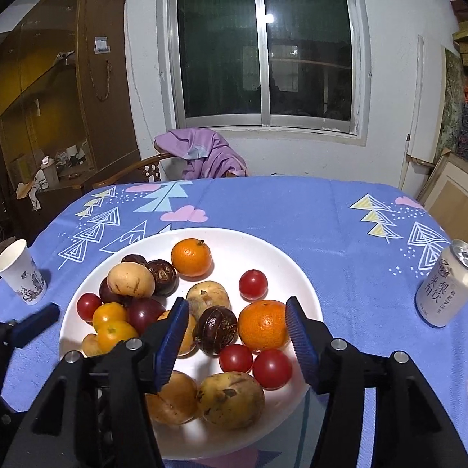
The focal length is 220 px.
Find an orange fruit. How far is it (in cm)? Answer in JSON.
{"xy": [191, 259], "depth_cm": 23.3}
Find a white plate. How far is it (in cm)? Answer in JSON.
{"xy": [237, 252], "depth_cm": 26.5}
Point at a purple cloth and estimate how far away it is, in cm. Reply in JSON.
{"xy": [209, 156], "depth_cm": 90.9}
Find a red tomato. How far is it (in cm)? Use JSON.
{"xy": [271, 368], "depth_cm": 13.9}
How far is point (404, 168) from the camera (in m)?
1.01
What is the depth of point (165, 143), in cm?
95.0
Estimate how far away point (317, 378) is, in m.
0.07
